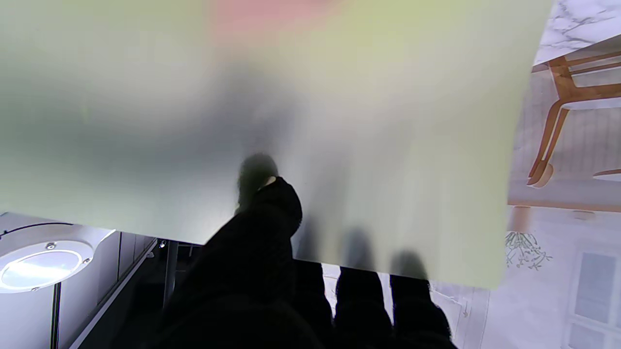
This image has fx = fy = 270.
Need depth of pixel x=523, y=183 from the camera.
0.504 m
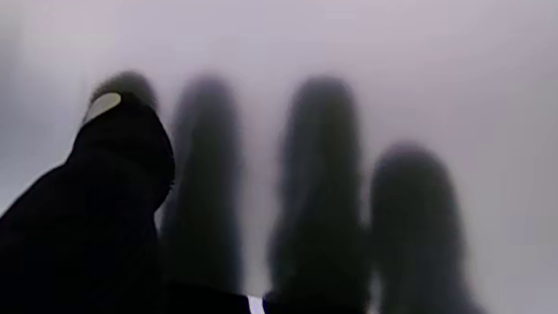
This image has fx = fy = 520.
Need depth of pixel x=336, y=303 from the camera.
0.130 m
